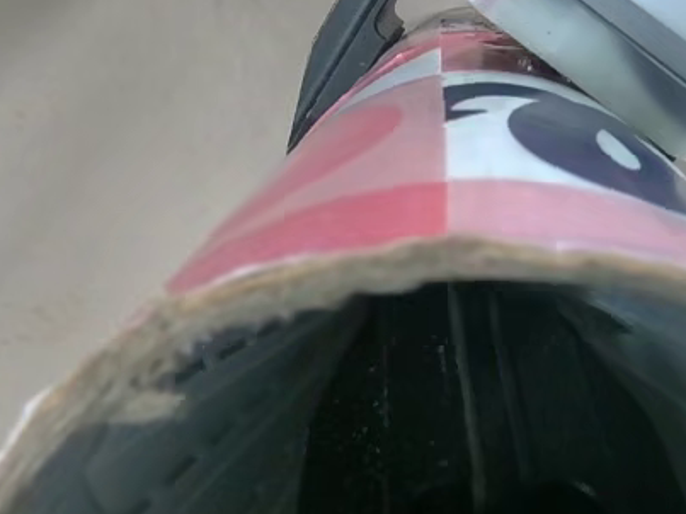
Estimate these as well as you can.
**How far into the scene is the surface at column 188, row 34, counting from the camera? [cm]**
17.5 centimeters

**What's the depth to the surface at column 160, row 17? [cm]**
17.4 centimeters

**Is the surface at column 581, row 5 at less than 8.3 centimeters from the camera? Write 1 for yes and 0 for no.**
1

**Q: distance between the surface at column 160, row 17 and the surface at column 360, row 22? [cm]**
8.2 centimeters

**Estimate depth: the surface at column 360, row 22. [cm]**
11.3 centimeters

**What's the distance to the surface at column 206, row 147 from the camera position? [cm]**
17.6 centimeters

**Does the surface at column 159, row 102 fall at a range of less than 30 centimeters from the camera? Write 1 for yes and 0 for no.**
1

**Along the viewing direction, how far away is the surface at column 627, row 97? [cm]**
6.8 centimeters

